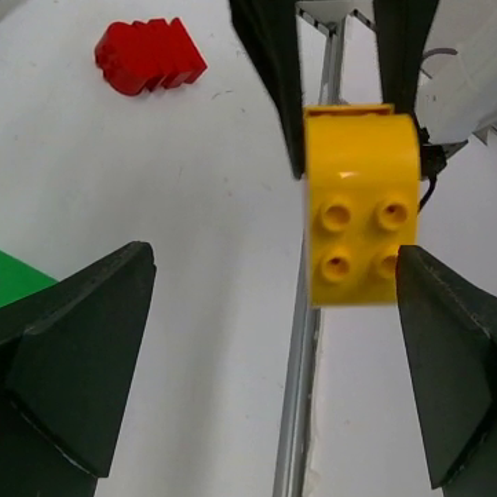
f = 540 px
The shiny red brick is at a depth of 0.516 m.
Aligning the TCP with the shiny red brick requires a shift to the left.
